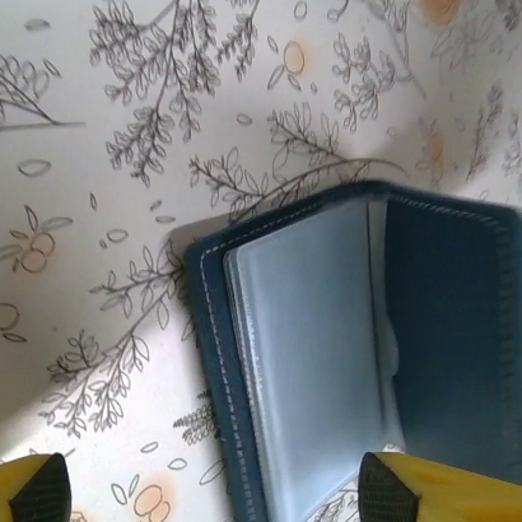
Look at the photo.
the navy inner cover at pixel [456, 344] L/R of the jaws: right
